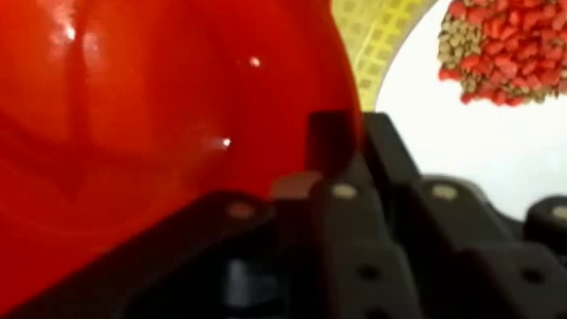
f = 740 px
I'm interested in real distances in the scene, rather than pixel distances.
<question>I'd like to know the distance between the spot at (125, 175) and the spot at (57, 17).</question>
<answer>5.0 cm</answer>
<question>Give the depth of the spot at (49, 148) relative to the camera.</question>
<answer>21.1 cm</answer>
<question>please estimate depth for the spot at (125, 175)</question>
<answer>21.6 cm</answer>
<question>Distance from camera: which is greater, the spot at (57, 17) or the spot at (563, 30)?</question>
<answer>the spot at (563, 30)</answer>
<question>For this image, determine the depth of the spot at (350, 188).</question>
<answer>13.0 cm</answer>
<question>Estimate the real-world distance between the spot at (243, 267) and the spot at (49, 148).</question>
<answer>11.3 cm</answer>
